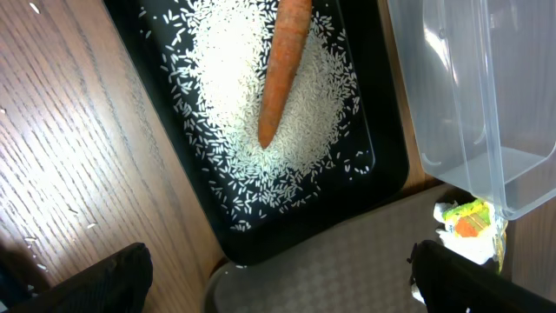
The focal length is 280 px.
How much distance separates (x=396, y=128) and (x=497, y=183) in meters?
0.093

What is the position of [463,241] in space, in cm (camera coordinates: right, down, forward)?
(22.4, 10.3, 34.3)

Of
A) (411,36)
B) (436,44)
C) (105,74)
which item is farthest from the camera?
(411,36)

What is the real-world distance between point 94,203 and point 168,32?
0.152 m

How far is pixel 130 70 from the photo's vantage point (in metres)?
0.217

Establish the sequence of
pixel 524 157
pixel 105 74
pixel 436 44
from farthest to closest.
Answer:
1. pixel 524 157
2. pixel 436 44
3. pixel 105 74

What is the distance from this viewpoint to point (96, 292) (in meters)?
0.069

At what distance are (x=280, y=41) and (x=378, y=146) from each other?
0.146m

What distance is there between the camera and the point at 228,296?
0.289 m

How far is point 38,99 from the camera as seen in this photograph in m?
0.205

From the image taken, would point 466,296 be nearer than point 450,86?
Yes

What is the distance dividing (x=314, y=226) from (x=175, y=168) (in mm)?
143

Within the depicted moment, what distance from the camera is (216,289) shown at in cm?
28.3

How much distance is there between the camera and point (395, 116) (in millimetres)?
261

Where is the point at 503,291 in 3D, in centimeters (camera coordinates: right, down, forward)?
(4.8, 2.9, 6.0)

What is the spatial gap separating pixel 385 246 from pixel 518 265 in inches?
10.67

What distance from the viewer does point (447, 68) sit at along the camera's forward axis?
0.233m

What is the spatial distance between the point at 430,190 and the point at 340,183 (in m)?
0.125

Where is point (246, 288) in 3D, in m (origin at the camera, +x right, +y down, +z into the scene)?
(-0.036, 0.136, 0.293)

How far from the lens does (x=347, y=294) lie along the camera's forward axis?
13.26 inches

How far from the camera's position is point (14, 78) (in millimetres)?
198

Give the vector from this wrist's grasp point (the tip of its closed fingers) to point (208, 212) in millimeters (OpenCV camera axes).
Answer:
(-64, 16, 158)

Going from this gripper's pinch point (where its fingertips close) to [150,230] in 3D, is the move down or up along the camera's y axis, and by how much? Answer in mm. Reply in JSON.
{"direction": "down", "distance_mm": 32}

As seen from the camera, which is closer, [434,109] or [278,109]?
[278,109]

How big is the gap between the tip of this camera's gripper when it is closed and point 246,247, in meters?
0.190

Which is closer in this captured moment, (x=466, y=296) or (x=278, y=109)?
(x=466, y=296)

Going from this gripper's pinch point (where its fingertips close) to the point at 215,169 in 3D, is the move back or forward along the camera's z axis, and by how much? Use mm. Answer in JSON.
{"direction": "forward", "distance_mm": 157}
